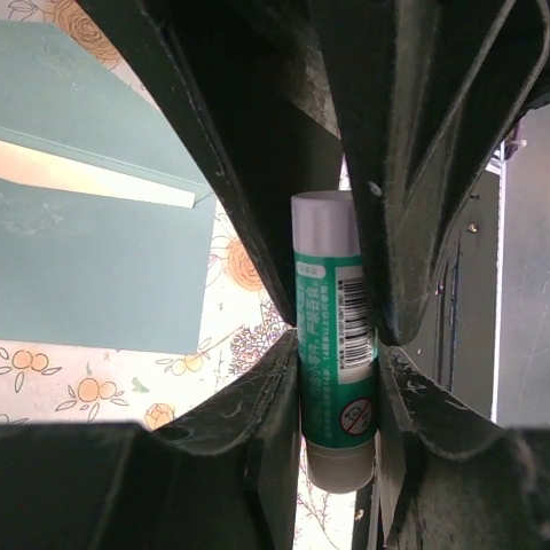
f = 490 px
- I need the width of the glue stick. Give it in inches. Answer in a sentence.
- Edge to edge, the glue stick spans 0.7 inches.
